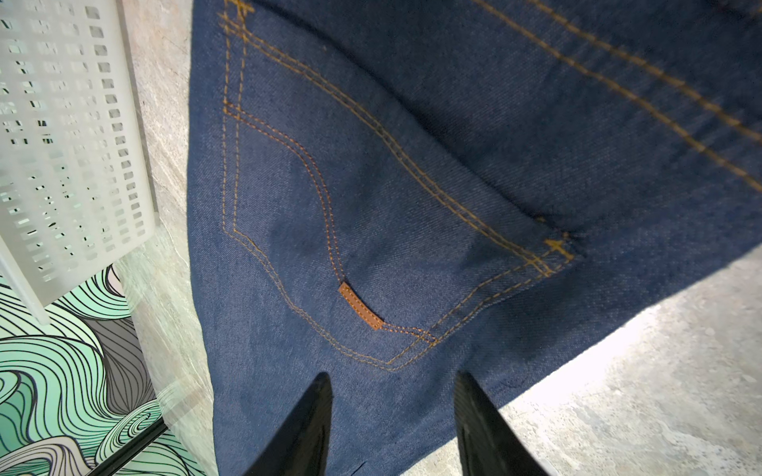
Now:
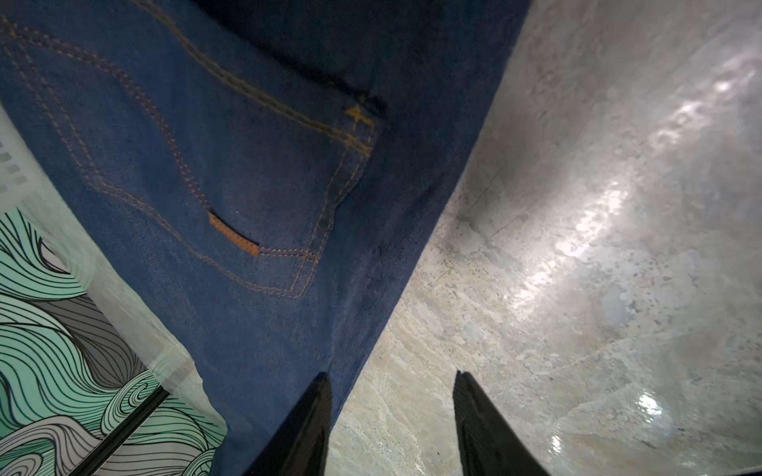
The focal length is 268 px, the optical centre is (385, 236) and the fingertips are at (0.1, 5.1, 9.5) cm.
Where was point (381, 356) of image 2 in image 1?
[437, 463]
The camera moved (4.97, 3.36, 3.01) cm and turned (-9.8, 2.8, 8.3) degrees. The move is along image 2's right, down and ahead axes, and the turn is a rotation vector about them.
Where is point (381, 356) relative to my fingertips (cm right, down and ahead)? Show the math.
In image 1: (437, 463)
Lens distortion: small
With the camera's turn undone = (437, 463) rotated by (9.8, -2.8, -8.3) degrees = (444, 385)
Disparity in x = 444 - 381 = 63 px
Pixels from centre = 444 - 385 = 59 px
Depth = (focal length × move right - pixels from centre × move ahead) / disparity = (268 × 4.97 - 59 × 3.01) / 63 = (1331.96 - 177.59) / 63 = 1154.37 / 63 = 18.3 cm
Right of the camera ≈ -0.3 cm
Down from the camera ≈ 7.7 cm
From the fingertips = (right, down, depth) - fingertips = (-0.3, 7.7, 18.3) - (0.1, 5.1, 9.5) = (-0.4, 2.6, 8.8) cm
Would closing now pinch that exact spot? no
